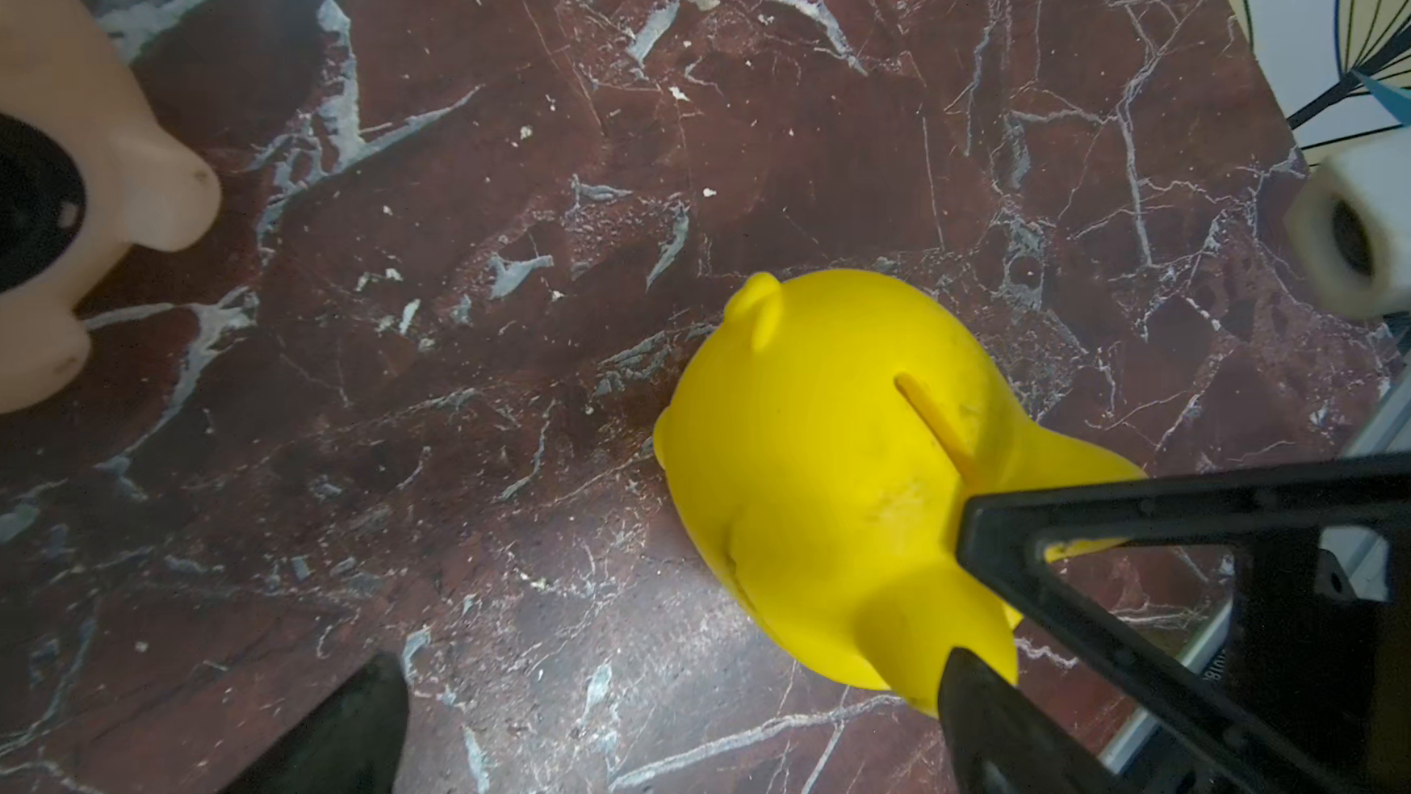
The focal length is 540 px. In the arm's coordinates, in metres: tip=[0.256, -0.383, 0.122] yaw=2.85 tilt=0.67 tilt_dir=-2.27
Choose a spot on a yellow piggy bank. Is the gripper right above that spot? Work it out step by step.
Yellow piggy bank: at (842, 419)
Going straight down, the gripper lands at: (581, 556)
Offset right in the image ~ 0.046 m
Offset up in the image ~ 0.042 m
Image right, in the arm's axes = (cos(yaw), sin(yaw)) = (cos(2.85), sin(2.85)) = (-0.958, 0.287)
Image up, in the arm's axes = (-sin(yaw), cos(yaw)) = (-0.287, -0.958)
Move = offset right * image right + offset up * image up = 0.046 * (-0.958, 0.287) + 0.042 * (-0.287, -0.958) = (-0.056, -0.027) m
New position = tip + move = (0.256, -0.383) + (-0.056, -0.027) = (0.200, -0.410) m
Distance to move = sqrt((-0.056)**2 + (-0.027)**2) = 0.062 m
Lined up (within 0.02 m)? 0.062 >= 0.02, so no
